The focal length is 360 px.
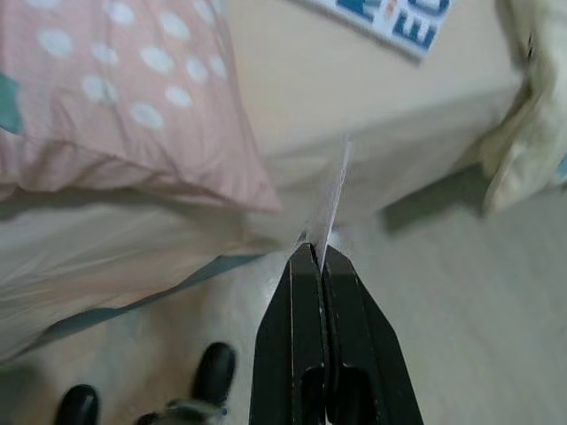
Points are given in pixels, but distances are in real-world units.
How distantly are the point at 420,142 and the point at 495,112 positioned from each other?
0.097 metres

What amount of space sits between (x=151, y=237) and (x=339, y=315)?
0.275 meters

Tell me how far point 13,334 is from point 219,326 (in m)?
0.367

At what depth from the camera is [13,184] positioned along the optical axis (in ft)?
0.687

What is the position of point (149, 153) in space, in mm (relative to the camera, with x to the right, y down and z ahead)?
(-78, -30, 207)

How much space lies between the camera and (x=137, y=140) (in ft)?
0.665

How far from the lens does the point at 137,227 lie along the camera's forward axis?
307 mm

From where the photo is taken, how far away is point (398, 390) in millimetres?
63

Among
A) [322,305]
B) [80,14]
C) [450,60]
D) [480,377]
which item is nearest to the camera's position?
[322,305]

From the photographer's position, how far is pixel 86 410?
596mm

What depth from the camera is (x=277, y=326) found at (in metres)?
0.076

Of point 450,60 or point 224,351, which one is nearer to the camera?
point 450,60

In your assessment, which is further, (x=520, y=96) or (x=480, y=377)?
(x=480, y=377)

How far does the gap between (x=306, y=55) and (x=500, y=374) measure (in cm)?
83.8

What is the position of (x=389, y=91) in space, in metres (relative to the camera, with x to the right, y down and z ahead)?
(0.109, -0.117, 0.363)

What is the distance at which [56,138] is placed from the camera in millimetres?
193

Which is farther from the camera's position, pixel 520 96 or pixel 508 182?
pixel 508 182

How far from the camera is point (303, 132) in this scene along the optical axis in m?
0.331

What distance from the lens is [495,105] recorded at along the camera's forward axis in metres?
0.387

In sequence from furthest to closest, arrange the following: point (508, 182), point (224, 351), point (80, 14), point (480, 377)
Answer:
point (480, 377) > point (224, 351) > point (508, 182) > point (80, 14)

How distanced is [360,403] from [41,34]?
222mm

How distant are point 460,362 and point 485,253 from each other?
259 millimetres

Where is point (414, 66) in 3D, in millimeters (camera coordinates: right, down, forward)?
(138, -145, 370)
